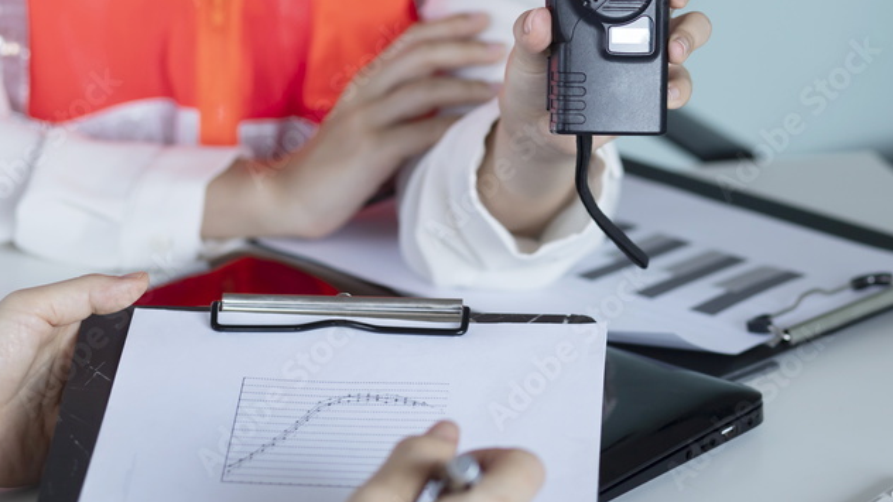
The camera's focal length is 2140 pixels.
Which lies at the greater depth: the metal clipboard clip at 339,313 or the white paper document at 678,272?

That's the white paper document.

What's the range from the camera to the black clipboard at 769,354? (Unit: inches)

It's roughly 38.6 in from the lens.

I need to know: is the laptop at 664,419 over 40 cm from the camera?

Yes.

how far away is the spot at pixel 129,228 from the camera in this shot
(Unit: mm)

The spot at pixel 129,228 sits about 1109 mm away.

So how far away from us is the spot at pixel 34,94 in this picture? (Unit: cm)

The spot at pixel 34,94 sits about 121.2 cm away.

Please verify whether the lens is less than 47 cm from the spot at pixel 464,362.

No.

